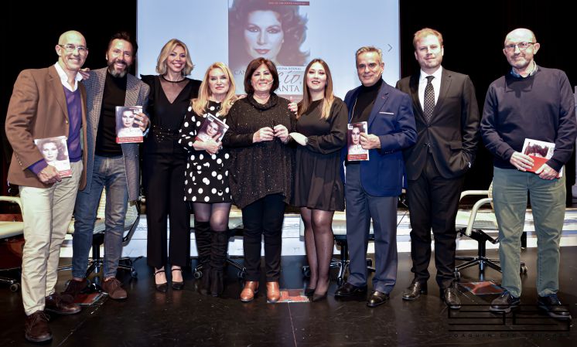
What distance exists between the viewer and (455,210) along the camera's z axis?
10.1 feet

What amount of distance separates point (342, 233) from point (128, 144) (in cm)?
181

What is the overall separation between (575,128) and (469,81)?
2.29ft

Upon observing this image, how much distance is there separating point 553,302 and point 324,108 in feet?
6.22

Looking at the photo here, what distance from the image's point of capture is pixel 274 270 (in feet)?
10.2

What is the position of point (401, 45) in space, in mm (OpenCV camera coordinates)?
(1633, -1839, 6551)

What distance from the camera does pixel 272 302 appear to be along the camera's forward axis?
310cm

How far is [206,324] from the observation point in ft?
8.87

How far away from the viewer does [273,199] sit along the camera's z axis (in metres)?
3.02

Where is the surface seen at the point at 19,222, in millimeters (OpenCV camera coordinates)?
(-2229, 404, 3770)

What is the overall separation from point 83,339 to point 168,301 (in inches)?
29.4

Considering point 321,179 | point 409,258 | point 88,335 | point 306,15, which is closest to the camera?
point 88,335

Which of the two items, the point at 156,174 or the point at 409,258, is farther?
the point at 409,258

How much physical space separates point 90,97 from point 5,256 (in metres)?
2.20

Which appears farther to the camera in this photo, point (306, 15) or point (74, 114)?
point (306, 15)

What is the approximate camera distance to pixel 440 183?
3035mm

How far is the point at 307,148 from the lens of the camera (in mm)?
3008

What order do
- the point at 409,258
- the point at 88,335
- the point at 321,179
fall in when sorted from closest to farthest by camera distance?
the point at 88,335, the point at 321,179, the point at 409,258

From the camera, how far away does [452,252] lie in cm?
312

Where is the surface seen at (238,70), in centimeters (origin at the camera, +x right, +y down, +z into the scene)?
(-64, -131, 579)

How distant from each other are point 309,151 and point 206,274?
1.22 metres

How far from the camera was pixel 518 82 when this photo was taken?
285cm

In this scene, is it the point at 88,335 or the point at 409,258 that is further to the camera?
the point at 409,258
